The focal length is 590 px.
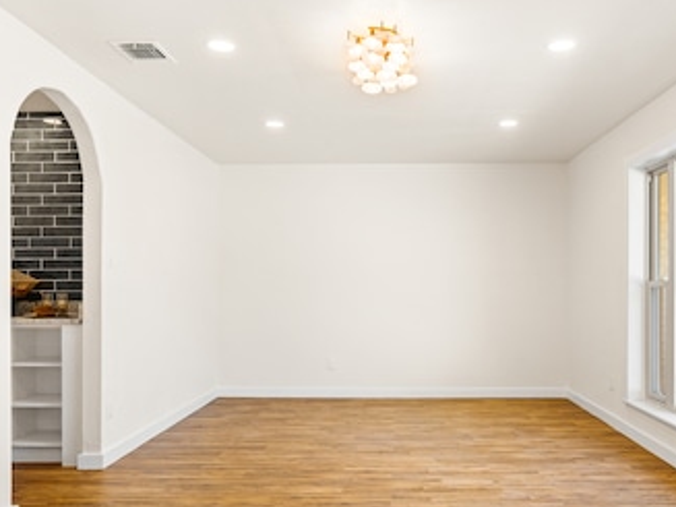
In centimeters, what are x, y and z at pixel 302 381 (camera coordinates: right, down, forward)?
(-37, 147, 671)

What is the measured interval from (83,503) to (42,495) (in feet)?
1.12

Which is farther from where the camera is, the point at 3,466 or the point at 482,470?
the point at 482,470

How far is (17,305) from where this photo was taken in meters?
4.78

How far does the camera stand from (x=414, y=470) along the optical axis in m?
3.86

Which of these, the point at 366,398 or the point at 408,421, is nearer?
the point at 408,421

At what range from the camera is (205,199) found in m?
6.39

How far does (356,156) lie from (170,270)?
2286mm

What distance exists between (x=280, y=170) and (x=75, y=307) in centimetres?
294

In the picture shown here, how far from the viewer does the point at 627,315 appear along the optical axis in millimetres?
4695

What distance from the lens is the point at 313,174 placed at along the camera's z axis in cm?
681

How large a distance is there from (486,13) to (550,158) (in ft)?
12.2

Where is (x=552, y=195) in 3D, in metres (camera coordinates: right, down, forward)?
(2.46, -0.65, 6.54)

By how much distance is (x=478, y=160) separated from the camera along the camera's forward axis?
648cm

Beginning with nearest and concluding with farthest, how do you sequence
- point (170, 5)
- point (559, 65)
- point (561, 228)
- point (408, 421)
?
point (170, 5), point (559, 65), point (408, 421), point (561, 228)

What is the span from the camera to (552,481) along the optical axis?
355 centimetres

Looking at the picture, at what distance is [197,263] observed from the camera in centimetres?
614

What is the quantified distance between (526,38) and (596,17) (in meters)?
0.39

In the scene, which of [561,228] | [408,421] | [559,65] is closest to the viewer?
[559,65]

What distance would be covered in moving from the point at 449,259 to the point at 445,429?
85.9 inches

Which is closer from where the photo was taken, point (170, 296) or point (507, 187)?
point (170, 296)

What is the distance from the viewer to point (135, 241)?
4690mm

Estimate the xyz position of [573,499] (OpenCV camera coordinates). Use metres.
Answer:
(1.37, 1.42, 3.22)
